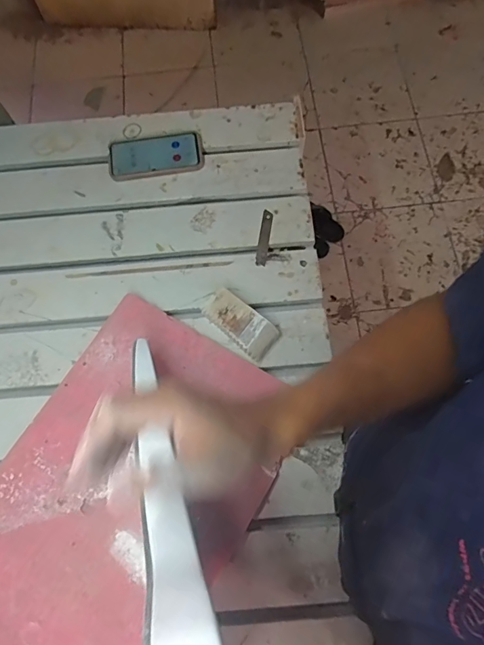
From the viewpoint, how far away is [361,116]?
1.749 meters

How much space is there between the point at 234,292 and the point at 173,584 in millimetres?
463

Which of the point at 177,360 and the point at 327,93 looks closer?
the point at 177,360

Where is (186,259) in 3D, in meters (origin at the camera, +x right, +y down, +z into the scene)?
(-0.093, -0.105, 0.723)

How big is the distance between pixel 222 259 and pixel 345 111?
136.1 centimetres

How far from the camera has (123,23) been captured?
74.67 inches

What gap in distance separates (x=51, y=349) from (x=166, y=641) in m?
0.532

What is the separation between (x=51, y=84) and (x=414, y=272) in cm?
164.9

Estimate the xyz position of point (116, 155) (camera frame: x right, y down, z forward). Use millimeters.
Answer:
(-222, -297, 776)

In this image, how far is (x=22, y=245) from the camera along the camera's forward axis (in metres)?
0.734

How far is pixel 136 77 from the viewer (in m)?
1.813

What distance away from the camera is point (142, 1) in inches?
69.59

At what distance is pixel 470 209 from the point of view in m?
1.606

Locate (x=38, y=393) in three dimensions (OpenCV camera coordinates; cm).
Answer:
(-30.6, 10.7, 65.5)

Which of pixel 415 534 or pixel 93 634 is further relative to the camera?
pixel 93 634

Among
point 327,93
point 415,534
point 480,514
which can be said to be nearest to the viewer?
point 480,514

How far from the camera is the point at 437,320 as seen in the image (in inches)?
15.08

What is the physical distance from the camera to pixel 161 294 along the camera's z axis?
0.696 meters

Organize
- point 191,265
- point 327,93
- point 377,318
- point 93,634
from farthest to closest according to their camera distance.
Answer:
point 327,93 > point 377,318 > point 191,265 > point 93,634

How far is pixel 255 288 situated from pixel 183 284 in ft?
0.383

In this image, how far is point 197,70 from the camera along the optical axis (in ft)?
5.894

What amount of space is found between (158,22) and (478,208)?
1512 mm

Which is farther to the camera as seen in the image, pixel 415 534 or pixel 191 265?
pixel 191 265
